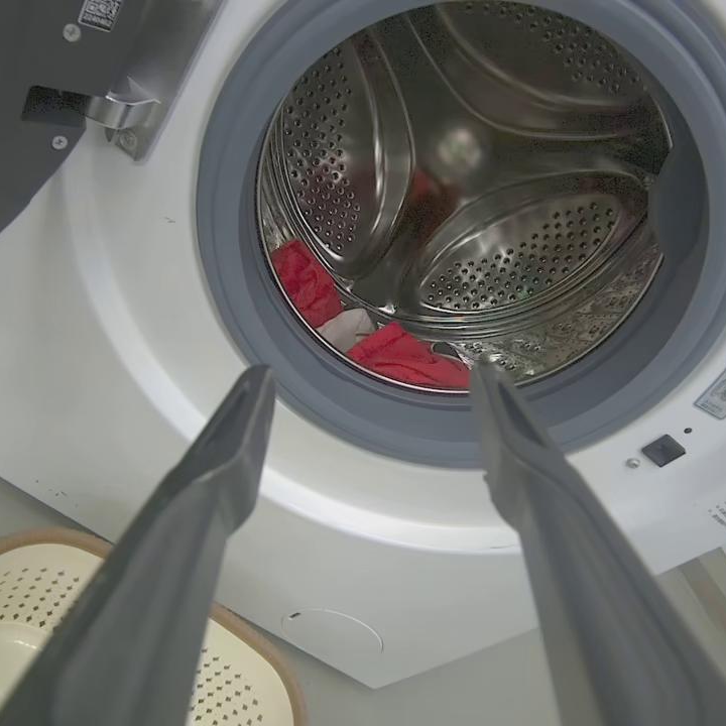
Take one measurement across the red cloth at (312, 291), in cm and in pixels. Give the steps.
Actual size ≈ 10.2 cm
Opposite edges: (282, 246), (331, 319)
Size in the image = √((331 − 282)² + (319 − 246)²) = 88 px
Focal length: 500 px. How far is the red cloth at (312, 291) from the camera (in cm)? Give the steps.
Depth = focal length × actual size / size in the image = 500 × 10.2 / 88 = 58.0 cm
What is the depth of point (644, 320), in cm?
35.7
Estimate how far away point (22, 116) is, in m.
0.23
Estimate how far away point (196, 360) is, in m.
0.39
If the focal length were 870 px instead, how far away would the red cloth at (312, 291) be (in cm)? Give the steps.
Depth = focal length × actual size / size in the image = 870 × 10.2 / 88 = 100.8 cm
